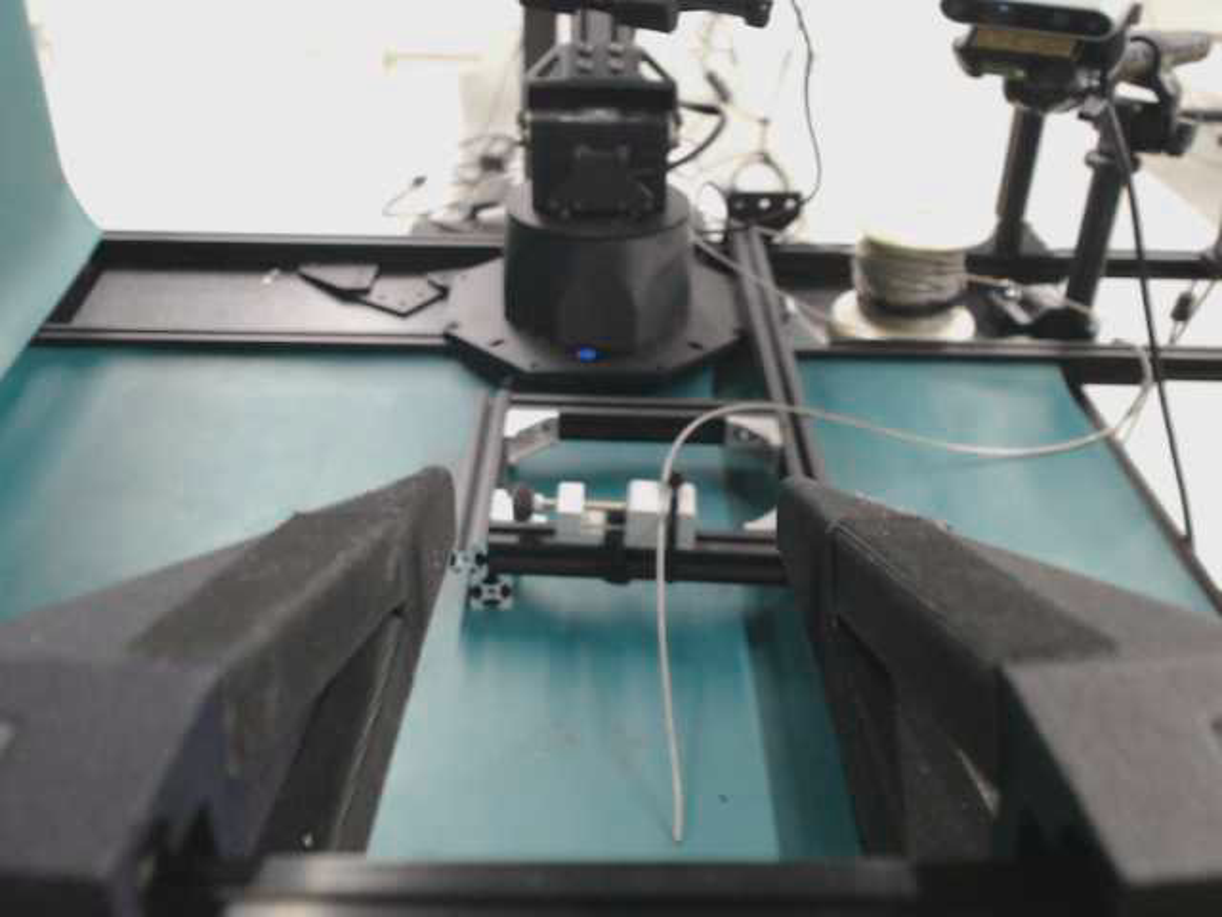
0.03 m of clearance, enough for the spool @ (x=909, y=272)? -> No
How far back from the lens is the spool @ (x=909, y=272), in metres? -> 0.824
